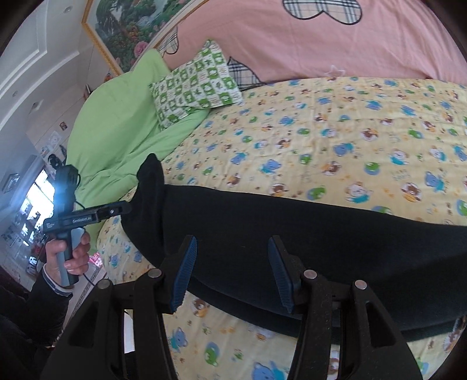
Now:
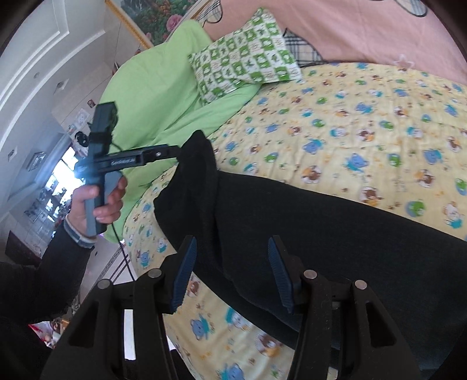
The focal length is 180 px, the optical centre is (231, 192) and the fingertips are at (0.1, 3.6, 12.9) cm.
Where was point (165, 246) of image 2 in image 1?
[129, 248]
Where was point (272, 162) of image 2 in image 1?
[208, 174]
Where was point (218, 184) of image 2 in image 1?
[165, 196]
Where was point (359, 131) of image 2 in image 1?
[278, 141]
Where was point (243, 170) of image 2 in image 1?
[187, 183]
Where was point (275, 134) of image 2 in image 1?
[213, 152]
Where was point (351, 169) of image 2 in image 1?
[265, 172]
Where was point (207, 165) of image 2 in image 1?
[157, 181]
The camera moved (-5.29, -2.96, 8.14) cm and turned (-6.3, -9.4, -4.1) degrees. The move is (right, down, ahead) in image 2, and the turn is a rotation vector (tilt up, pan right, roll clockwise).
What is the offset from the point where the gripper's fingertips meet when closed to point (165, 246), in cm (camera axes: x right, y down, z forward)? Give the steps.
Same point in image 1: (129, 248)
Lens distortion: too large to triangulate
Estimated depth ~ 30.3 cm
Right of the camera ~ -12.1 cm
Down from the camera ~ 9.9 cm
Offset = (right, down, depth) - fingertips = (-12.1, 9.9, 30.3) - (0.1, 3.6, 12.9) = (-12.2, 6.3, 17.4) cm
If I closed now, would that point be between the fingertips? no
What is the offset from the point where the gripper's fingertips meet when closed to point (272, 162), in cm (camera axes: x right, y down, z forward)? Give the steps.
Same point in image 1: (208, 174)
Lens distortion: too large to triangulate
Estimated depth ~ 29.7 cm
Right of the camera ~ 6.9 cm
Down from the camera ~ -5.1 cm
Offset = (right, down, depth) - fingertips = (6.9, -5.1, 29.7) - (0.1, 3.6, 12.9) = (6.8, -8.7, 16.8) cm
If I closed now, would that point be between the fingertips? no
